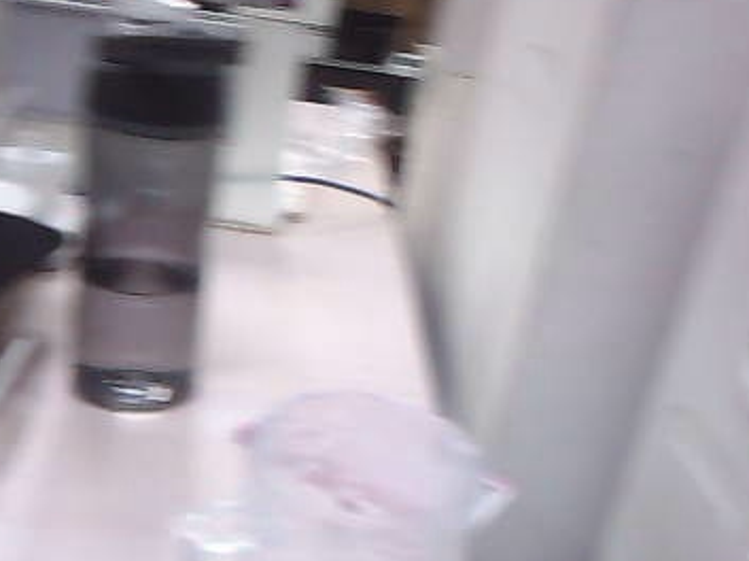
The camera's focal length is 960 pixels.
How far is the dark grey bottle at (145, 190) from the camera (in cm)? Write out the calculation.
True size ≈ 20.3 cm
Opposite edges: (116, 409), (171, 5)
Size in the image = √((171 − 116)² + (409 − 5)²) = 408 px
Distance from the camera = focal length × true size ÷ size in the image = 960 × 20.3 ÷ 408 = 47.8 cm
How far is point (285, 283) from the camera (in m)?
0.698
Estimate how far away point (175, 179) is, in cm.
46.1
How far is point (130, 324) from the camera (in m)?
0.487
